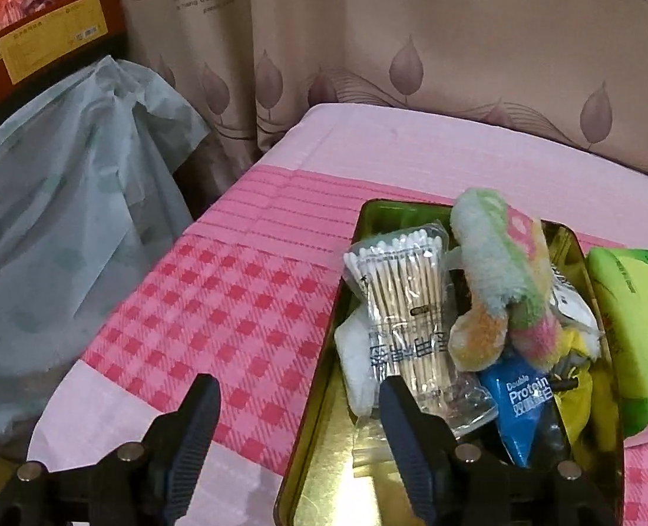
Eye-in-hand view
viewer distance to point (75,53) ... 48.9 cm
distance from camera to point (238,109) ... 54.6 cm
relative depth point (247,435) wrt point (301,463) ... 4.3 cm
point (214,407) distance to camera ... 10.6 cm
